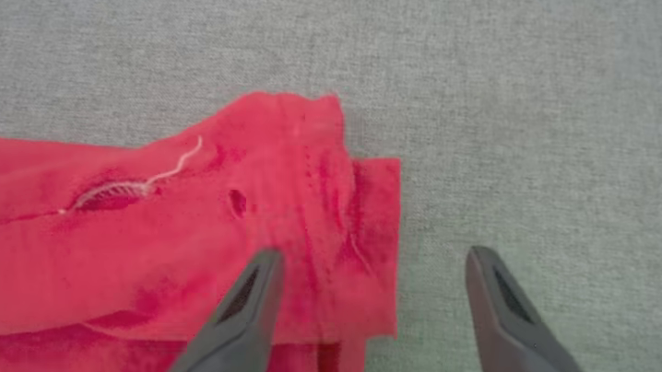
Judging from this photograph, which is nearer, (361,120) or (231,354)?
(231,354)

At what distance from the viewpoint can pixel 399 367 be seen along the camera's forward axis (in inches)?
5.35

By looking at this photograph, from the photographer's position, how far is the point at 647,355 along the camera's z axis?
0.130 meters

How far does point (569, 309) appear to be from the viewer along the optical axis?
13.6 cm

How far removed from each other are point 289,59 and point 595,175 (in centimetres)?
11.8

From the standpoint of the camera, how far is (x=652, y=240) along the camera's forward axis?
0.141m

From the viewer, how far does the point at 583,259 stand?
0.462 feet

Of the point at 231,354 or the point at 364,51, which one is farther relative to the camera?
the point at 364,51

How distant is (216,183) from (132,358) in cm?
5.3

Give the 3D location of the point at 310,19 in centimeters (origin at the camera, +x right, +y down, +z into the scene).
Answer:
(-0.8, -6.6, 18.2)

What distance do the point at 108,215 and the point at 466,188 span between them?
109 mm

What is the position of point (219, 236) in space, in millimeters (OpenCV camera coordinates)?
(-28, 13, 118)

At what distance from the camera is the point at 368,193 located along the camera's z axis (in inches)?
5.60

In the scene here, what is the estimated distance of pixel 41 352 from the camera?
0.426 feet

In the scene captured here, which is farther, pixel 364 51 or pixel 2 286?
pixel 364 51

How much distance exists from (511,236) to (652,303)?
0.047 m

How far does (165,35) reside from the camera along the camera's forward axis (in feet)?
0.606
